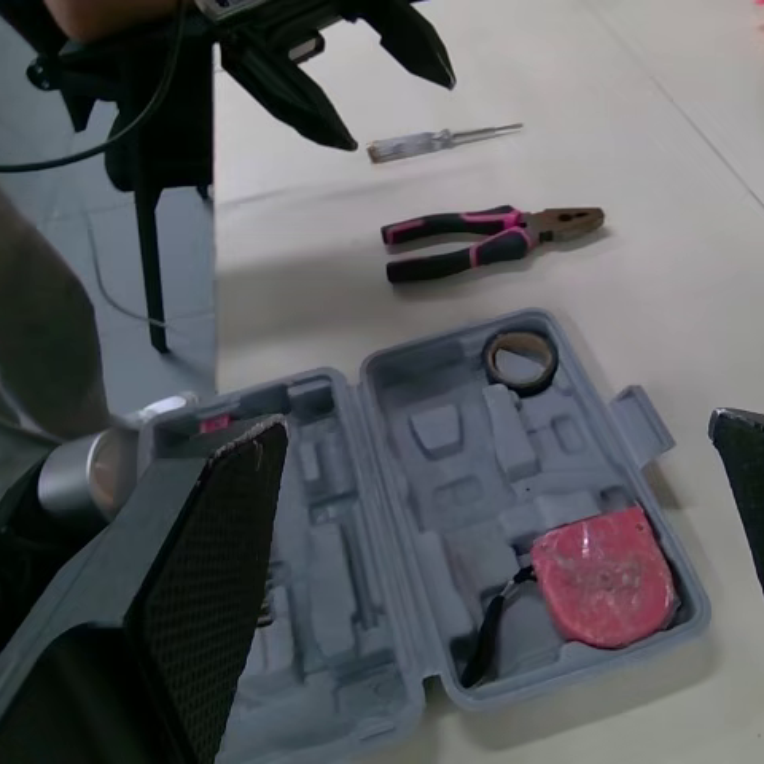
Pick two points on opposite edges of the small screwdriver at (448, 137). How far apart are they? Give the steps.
Real size ≈ 12.9 cm
Endpoints: (368, 154), (521, 123)
Apparent size = √((521 - 368)² + (154 - 123)²) = 156 px
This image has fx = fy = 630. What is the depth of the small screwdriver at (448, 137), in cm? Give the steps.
Depth = focal length × real size / apparent size = 630 × 12.9 / 156 = 52.1 cm
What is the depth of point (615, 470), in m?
0.32
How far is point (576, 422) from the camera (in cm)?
33.7
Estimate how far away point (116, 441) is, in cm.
41.1
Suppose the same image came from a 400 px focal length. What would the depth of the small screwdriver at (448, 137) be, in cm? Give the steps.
Depth = focal length × real size / apparent size = 400 × 12.9 / 156 = 33.1 cm
